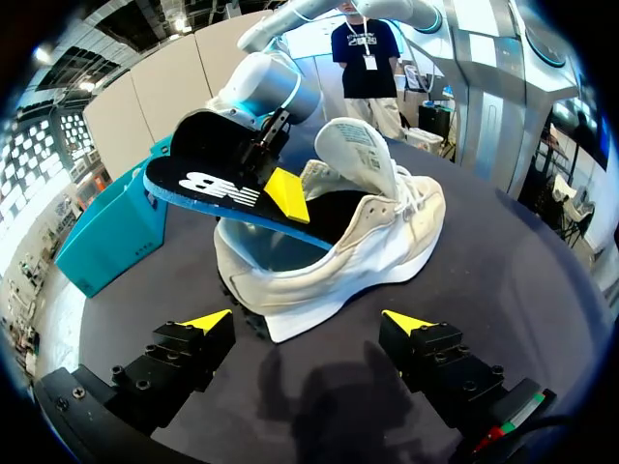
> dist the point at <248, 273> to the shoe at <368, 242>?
Straight line: 9 centimetres.
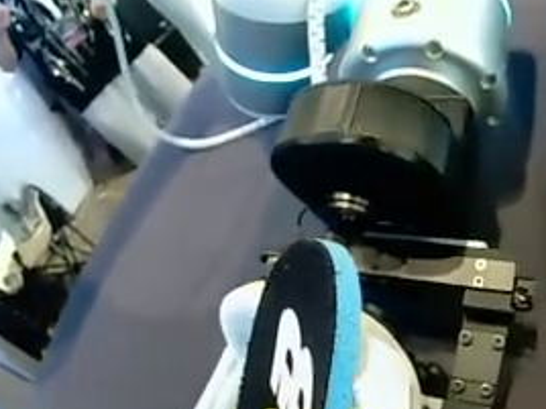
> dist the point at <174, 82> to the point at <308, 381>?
Straight line: 161 centimetres.
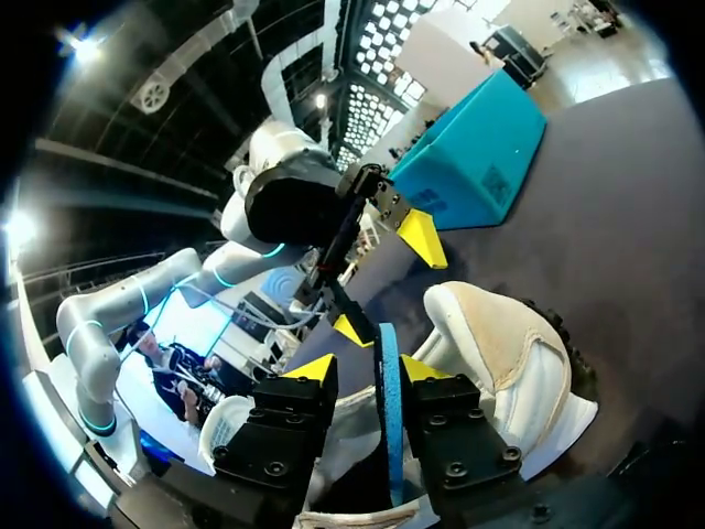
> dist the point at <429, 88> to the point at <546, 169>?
Straight line: 598 centimetres.
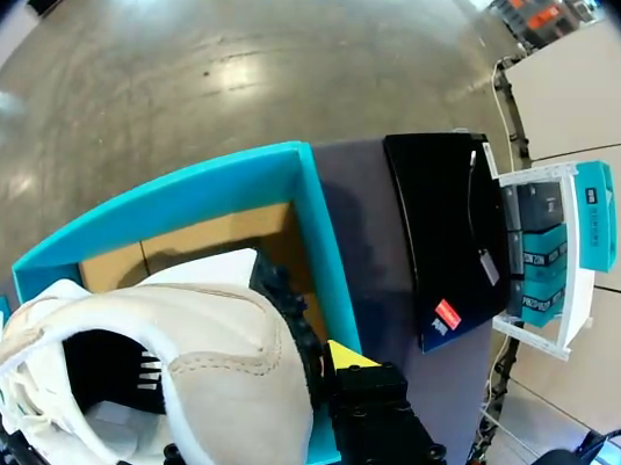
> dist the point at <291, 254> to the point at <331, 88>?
Straight line: 117 centimetres.
